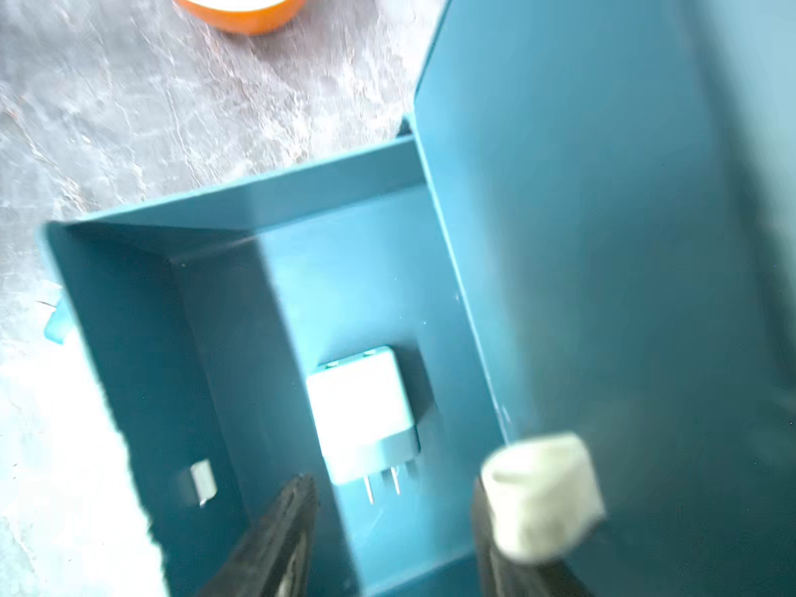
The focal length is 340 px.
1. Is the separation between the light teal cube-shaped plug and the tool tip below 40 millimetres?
No
